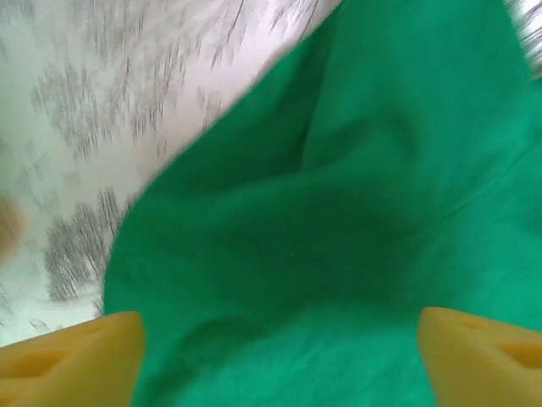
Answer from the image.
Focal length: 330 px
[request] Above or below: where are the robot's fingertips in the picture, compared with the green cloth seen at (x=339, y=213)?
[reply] below
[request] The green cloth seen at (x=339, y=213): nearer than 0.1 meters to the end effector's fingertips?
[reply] yes
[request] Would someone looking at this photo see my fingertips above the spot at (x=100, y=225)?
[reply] no
